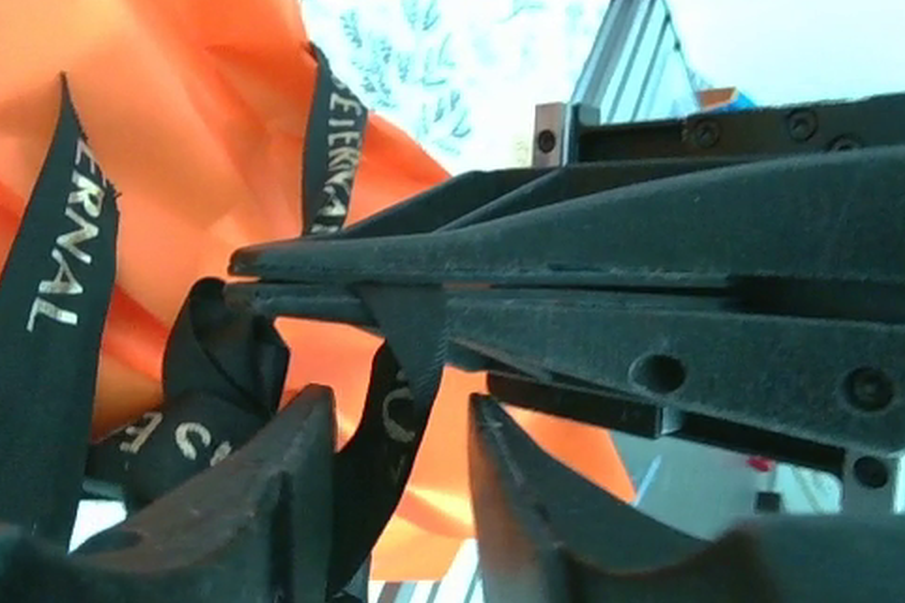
Turned upside down, would this picture show the black ribbon located at (34, 331) on the gripper's left? No
Suppose a robot must pull the black ribbon located at (34, 331), not push it, so it ends up further off-centre in the image. Which side of the black ribbon located at (34, 331) should the gripper hold, left or right? Left
